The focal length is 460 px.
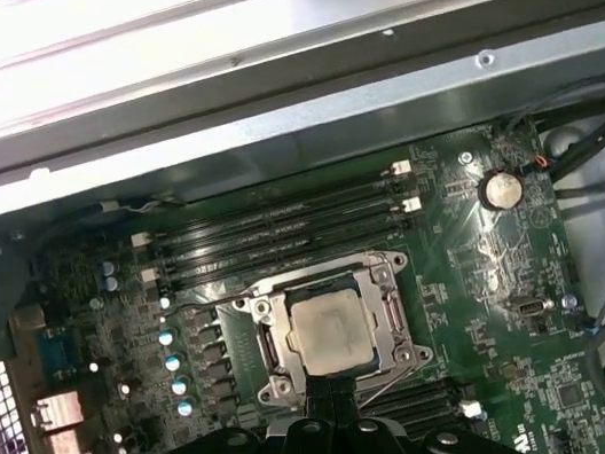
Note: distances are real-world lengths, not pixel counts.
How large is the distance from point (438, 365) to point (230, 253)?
135 mm

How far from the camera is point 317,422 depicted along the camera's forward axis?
11.6cm

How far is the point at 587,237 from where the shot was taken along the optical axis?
0.887ft

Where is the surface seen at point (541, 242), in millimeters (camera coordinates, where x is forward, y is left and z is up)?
(258, -136, -9)

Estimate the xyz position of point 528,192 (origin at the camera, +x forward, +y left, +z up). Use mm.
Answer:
(258, -129, 20)

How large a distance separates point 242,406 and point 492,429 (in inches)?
5.66

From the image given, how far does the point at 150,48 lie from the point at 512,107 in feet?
0.73

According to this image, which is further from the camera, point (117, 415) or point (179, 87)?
point (117, 415)

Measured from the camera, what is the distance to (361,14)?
287 millimetres

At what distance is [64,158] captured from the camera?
11.4cm

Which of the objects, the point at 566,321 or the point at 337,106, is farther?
the point at 566,321

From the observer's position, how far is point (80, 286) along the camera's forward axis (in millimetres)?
265

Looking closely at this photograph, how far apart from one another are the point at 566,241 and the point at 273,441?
22.0 cm

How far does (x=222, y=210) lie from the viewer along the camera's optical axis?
262mm

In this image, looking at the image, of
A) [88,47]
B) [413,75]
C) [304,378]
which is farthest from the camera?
[88,47]

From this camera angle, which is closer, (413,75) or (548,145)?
(413,75)

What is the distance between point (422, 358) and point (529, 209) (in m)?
0.10

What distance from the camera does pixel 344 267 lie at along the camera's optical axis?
25.8cm

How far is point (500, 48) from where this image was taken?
111 millimetres

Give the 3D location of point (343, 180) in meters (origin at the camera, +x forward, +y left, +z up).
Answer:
(0.258, -0.023, 0.026)

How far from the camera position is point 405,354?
0.831 feet

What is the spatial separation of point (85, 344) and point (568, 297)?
0.916ft

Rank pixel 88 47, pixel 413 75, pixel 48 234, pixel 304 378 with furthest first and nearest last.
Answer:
pixel 88 47 → pixel 304 378 → pixel 48 234 → pixel 413 75
